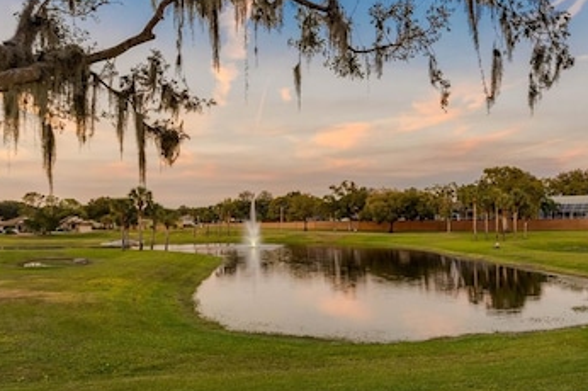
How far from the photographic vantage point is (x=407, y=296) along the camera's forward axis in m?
24.6

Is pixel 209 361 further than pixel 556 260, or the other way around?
pixel 556 260

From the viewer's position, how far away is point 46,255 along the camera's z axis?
151ft

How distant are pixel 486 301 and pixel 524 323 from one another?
210 inches

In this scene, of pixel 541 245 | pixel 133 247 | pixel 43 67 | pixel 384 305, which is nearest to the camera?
pixel 43 67

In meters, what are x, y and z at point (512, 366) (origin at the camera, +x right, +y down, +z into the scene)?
(4.06, 3.18, 8.94)

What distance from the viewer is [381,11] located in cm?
745

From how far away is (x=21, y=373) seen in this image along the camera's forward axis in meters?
12.1

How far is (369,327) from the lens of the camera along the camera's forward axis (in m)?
17.9

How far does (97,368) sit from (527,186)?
6648 cm

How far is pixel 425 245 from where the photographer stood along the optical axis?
6034 cm

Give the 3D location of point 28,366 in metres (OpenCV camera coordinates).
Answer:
(-5.80, 3.84, 12.70)

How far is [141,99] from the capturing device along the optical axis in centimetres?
923

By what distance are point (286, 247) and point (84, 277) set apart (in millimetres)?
39949

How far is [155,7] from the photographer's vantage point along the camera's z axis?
7.24 meters

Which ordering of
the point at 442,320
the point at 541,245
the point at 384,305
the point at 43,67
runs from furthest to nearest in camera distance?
the point at 541,245
the point at 384,305
the point at 442,320
the point at 43,67

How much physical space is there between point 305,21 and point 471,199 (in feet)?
224

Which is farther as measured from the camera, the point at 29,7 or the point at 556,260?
the point at 556,260

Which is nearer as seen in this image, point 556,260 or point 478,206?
point 556,260

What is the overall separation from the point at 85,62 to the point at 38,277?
26166mm

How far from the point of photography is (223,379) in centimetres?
947

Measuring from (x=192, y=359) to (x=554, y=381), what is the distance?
8.71 metres

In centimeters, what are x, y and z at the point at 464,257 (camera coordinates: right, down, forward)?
(1561, 564, 4469)
